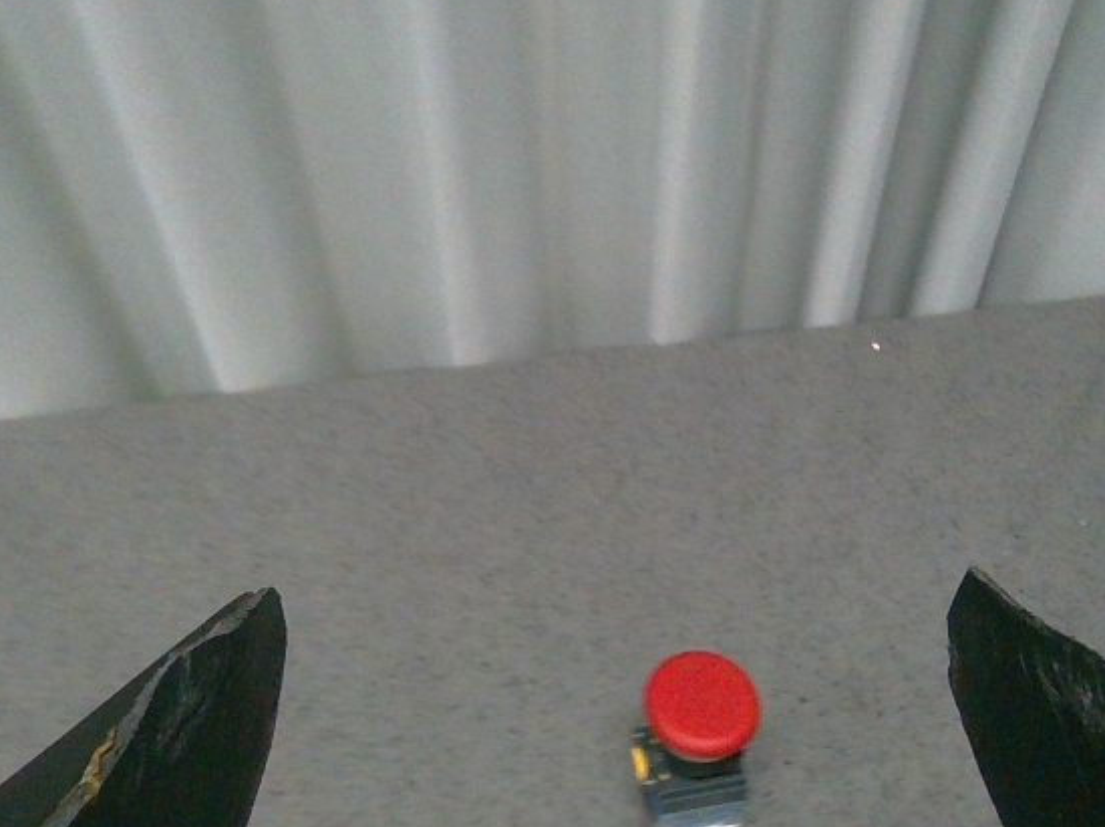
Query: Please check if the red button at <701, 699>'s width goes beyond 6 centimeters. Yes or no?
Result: no
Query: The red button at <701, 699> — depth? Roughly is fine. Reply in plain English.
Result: That's 26 centimeters.
